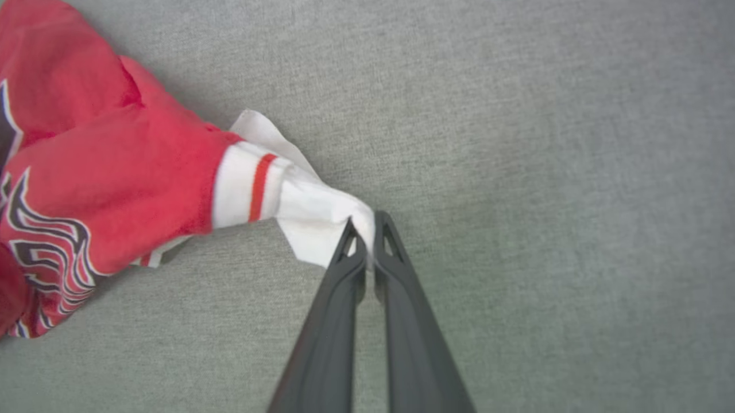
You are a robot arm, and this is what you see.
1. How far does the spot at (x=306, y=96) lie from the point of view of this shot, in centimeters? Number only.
13.8
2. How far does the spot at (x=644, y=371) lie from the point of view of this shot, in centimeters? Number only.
10.3
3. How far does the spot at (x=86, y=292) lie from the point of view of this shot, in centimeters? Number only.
14.2
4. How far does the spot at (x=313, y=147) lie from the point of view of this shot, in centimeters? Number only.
13.4
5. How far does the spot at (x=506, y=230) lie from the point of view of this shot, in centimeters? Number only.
11.6
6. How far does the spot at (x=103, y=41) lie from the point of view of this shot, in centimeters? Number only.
15.8
